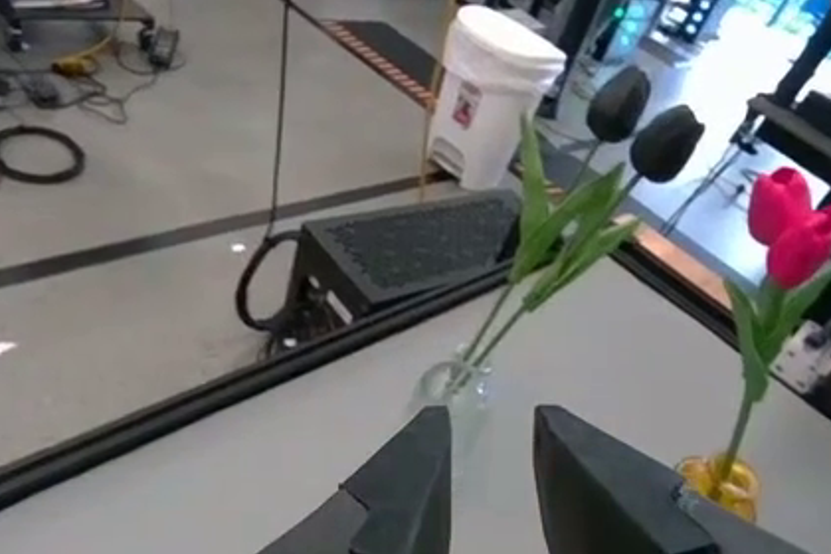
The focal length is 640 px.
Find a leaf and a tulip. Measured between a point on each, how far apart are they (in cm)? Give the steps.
Leaf: pixel (742, 311), depth ≈ 39.5 cm
Tulip: pixel (778, 192), depth ≈ 36.3 cm
Offset in the image plane ≈ 6.7 cm
Depth offset = 39.5 − 36.3 = 3.2 cm
Distance = √(offset in the image plane² + depth offset²) = √(6.7² + 3.2²) = 7.4 cm
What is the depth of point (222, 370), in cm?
163.0
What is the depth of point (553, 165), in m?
3.12
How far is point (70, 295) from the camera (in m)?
1.67
